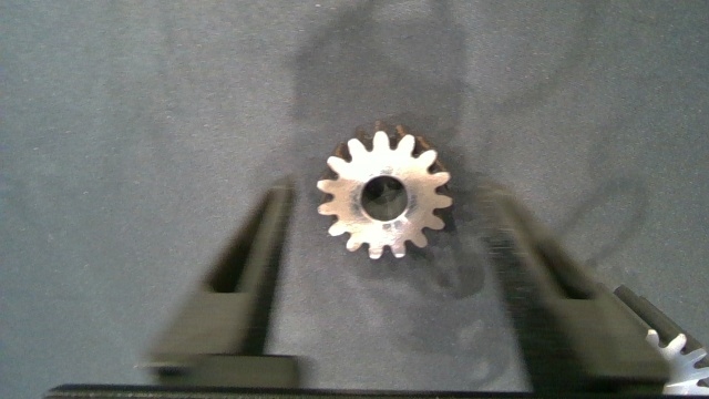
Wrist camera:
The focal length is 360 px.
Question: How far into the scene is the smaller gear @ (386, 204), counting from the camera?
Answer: 12.4 centimetres.

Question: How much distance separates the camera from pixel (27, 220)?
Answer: 15.1 centimetres.

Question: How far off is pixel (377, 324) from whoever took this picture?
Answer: 16.1 centimetres.

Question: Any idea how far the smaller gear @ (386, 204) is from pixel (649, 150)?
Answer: 9.9 centimetres.

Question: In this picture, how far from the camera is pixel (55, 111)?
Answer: 13.5 centimetres.

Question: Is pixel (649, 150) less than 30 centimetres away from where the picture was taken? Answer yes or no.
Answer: Yes.

